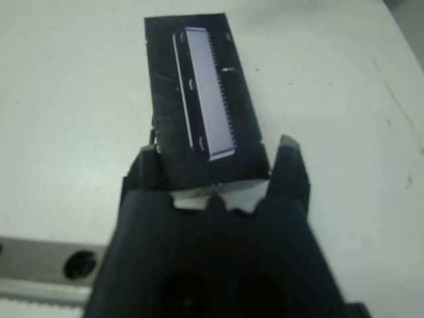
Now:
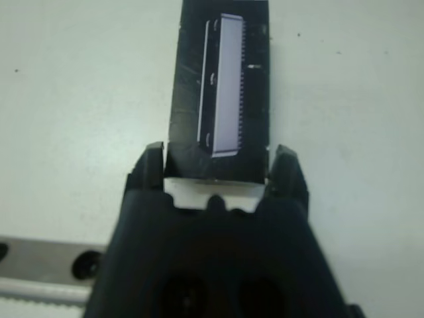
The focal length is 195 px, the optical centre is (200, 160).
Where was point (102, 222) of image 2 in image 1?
[70, 232]
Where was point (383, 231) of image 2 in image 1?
[339, 229]
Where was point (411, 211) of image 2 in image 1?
[362, 211]
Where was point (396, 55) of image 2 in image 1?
[339, 81]
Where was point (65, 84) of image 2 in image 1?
[42, 98]
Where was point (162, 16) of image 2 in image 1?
[140, 44]
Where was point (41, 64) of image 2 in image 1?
[18, 79]
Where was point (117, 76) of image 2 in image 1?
[95, 92]
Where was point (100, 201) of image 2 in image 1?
[69, 211]
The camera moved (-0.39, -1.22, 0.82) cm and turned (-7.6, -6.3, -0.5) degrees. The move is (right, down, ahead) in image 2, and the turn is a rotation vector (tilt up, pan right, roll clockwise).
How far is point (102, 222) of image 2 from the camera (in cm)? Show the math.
Same point in image 1: (70, 232)
Lens distortion: small
Without the rotation = (70, 232) rotated by (7.6, 6.3, 0.5) degrees = (103, 199)
Disparity in y = 199 - 222 = -23 px
Pixels from centre = 199 - 160 = 39 px
Depth = (focal length · move down - pixels from centre · move ahead) / disparity = (195 · (-1.22) - 39 · 0.82) / (-23) = (-237.9 - 31.98) / (-23) = -269.88 / (-23) = 11.7 cm
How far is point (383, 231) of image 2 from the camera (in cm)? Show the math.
Same point in image 1: (339, 229)
Lens distortion: too large to triangulate
Depth ≈ 11.0 cm
